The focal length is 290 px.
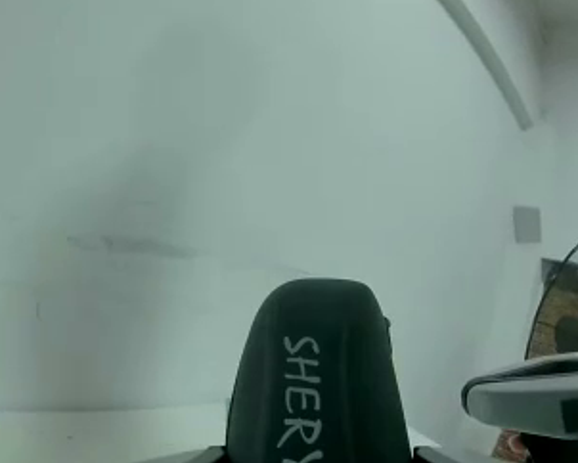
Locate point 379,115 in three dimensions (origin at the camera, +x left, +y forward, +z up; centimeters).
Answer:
(-20.8, 68.4, 28.3)

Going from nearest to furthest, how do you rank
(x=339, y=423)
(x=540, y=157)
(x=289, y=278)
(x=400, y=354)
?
(x=339, y=423), (x=289, y=278), (x=400, y=354), (x=540, y=157)

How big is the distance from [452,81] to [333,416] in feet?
3.619

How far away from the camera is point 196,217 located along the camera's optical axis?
18.15 inches

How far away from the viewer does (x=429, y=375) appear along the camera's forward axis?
897 millimetres

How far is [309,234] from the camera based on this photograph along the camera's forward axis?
58.1 cm

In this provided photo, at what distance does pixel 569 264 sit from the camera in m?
1.112

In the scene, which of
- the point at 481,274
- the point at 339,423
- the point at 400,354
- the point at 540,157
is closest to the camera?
the point at 339,423

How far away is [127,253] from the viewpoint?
0.402m

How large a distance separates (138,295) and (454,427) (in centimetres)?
154.8

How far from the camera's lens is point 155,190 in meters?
0.428

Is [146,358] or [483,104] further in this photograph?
[483,104]

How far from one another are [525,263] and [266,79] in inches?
57.89

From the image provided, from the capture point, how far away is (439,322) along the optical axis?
0.891 m

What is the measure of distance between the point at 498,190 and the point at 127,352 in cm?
142.5

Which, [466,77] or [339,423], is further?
[466,77]

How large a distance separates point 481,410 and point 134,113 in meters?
0.520

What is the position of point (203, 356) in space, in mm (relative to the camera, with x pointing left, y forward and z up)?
(153, 461, -211)

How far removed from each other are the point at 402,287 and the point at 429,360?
371 mm

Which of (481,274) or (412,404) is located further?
(481,274)

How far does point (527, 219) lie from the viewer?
3.923 feet

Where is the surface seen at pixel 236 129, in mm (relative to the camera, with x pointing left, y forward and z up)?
(87, 497, 173)

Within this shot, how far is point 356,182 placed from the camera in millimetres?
650
